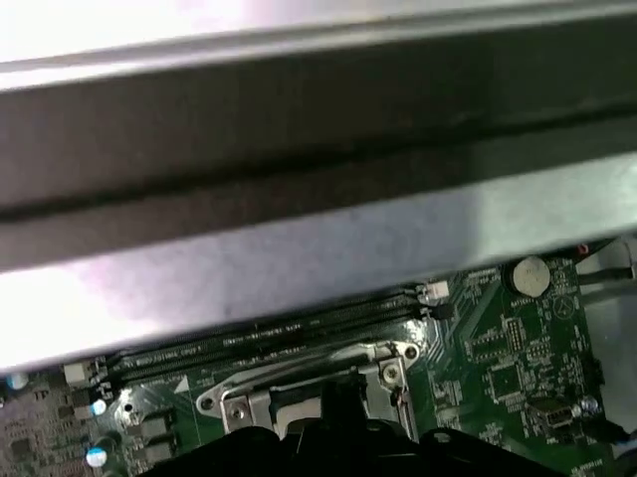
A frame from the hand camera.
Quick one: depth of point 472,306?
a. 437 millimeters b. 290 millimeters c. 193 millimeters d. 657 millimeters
c
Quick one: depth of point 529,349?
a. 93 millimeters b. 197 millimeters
b
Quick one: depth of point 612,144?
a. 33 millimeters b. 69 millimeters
a
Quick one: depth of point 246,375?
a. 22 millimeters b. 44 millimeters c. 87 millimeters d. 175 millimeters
d
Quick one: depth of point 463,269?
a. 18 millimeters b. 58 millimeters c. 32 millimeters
c
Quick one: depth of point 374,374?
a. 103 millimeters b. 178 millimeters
b
